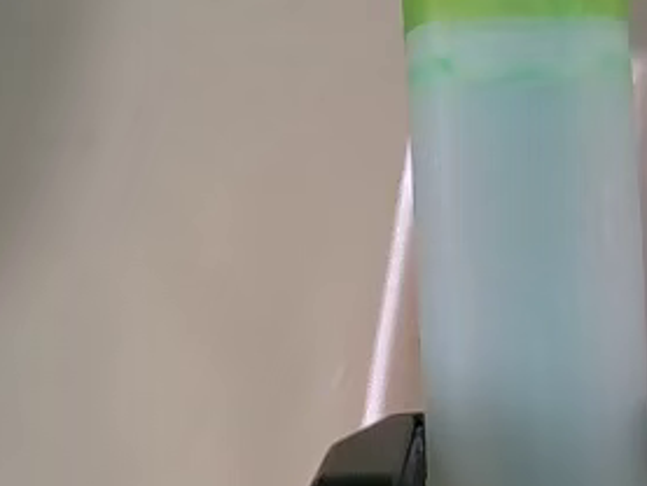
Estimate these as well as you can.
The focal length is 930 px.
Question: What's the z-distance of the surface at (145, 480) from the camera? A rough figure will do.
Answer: 0.16 metres

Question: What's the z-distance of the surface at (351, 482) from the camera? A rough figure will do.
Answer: 0.08 metres

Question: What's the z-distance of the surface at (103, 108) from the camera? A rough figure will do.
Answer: 0.19 metres

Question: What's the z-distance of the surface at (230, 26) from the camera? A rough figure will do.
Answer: 0.20 metres

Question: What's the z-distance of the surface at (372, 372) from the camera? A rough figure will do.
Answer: 0.16 metres

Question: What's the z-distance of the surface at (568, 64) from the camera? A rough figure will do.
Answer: 0.10 metres

